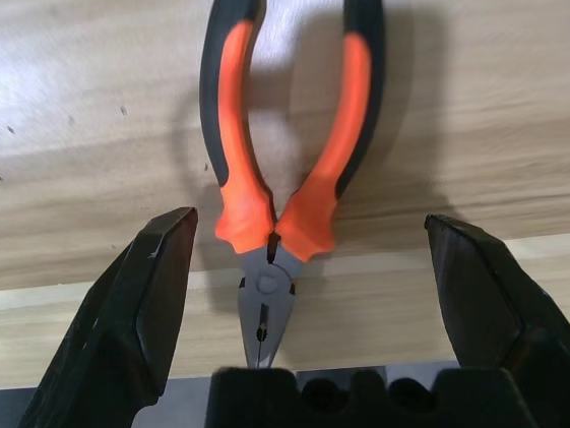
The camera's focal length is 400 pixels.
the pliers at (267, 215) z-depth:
148 millimetres.
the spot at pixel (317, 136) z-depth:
155 millimetres.
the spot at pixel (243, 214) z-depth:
147 millimetres.
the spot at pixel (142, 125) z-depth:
158 millimetres.
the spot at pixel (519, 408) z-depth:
60 millimetres.
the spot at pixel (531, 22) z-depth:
139 millimetres.
